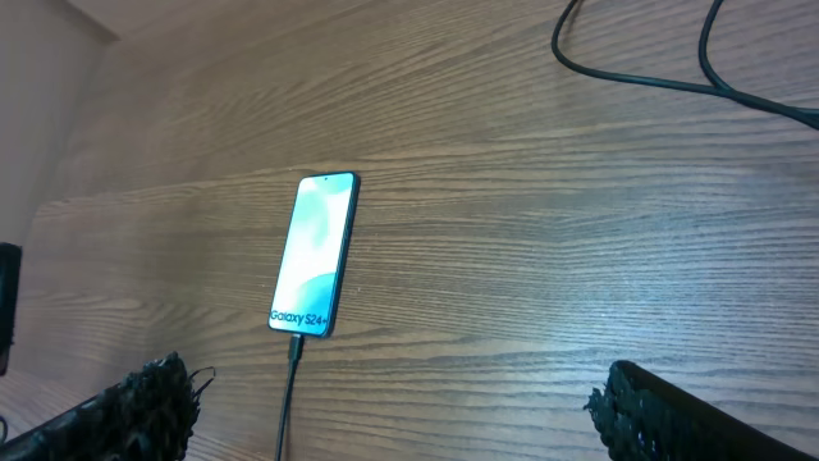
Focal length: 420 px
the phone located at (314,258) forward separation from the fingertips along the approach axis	27.6cm.
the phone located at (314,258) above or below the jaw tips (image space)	Above.
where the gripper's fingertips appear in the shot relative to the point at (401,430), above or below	Above.
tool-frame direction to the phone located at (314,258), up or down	Down.
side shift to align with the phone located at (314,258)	8.9cm left.
